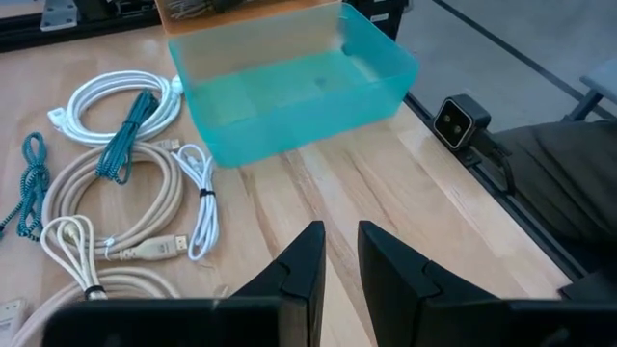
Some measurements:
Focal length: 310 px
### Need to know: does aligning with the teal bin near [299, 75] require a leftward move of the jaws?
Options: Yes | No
Yes

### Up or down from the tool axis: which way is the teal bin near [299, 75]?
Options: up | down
up

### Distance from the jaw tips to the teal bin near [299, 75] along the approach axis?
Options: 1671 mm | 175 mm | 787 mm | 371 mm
371 mm

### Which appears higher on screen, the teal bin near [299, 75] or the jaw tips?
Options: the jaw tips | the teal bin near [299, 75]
the teal bin near [299, 75]

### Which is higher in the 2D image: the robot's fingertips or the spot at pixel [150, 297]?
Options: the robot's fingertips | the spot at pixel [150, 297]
the robot's fingertips

